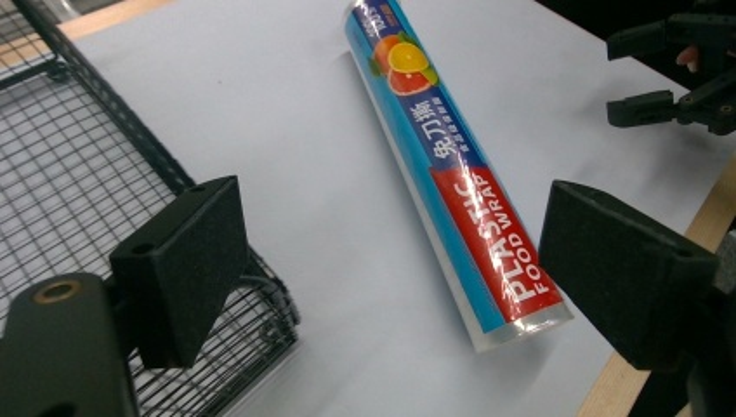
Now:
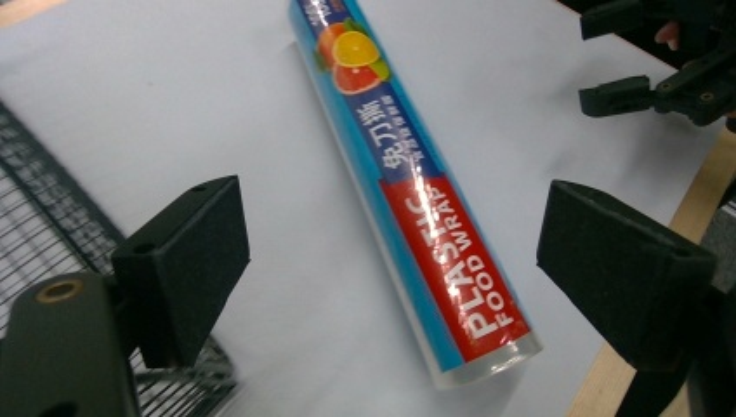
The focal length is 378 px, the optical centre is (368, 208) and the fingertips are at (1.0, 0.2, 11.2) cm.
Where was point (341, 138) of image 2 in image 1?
[392, 133]
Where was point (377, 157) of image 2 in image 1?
[428, 148]
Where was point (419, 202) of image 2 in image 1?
[465, 187]
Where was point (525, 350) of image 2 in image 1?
[559, 315]
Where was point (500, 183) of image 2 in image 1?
[531, 183]
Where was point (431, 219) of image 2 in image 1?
[476, 202]
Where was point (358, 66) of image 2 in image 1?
[411, 72]
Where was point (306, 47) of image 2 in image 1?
[361, 56]
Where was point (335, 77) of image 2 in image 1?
[390, 80]
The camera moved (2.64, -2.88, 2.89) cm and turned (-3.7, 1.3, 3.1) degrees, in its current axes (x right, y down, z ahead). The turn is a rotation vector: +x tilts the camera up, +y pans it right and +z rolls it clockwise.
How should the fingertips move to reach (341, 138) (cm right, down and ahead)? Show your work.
Same point in image 1: (392, 133)
Lens distortion: small
With the camera's turn undone = (392, 133) rotated by (3.7, -1.3, -3.1) degrees = (379, 106)
Disparity in x = 379 - 341 = 38 px
Pixels from centre = 379 - 368 = 11 px
Depth = (focal length * move right - pixels from centre * move ahead) / disparity = (378 * 2.64 - 11 * 2.89) / 38 = (997.92 - 31.79) / 38 = 966.13 / 38 = 25.4 cm
Right of the camera = (x - centre x) * depth / focal length = (341 - 368) * 25.4 / 378 = -1.8 cm
Down from the camera = (y - centre y) * depth / focal length = (138 - 208) * 25.4 / 378 = -4.7 cm
From the fingertips = (right, down, depth) - fingertips = (-1.8, -4.7, 25.4) - (1.0, 0.2, 11.2) = (-2.8, -4.9, 14.2) cm
Between the fingers? no
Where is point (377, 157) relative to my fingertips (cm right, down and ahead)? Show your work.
Same point in image 1: (428, 148)
Lens distortion: small
With the camera's turn undone = (428, 148) rotated by (3.7, -1.3, -3.1) degrees = (416, 120)
Disparity in x = 416 - 377 = 39 px
Pixels from centre = 416 - 368 = 48 px
Depth = (focal length * move right - pixels from centre * move ahead) / disparity = (378 * 2.64 - 48 * 2.89) / 39 = (997.92 - 138.72) / 39 = 859.2 / 39 = 22.0 cm
Right of the camera = (x - centre x) * depth / focal length = (377 - 368) * 22.0 / 378 = 0.5 cm
Down from the camera = (y - centre y) * depth / focal length = (157 - 208) * 22.0 / 378 = -3.0 cm
From the fingertips = (right, down, depth) - fingertips = (0.5, -3.0, 22.0) - (1.0, 0.2, 11.2) = (-0.5, -3.2, 10.8) cm
Between the fingers? no
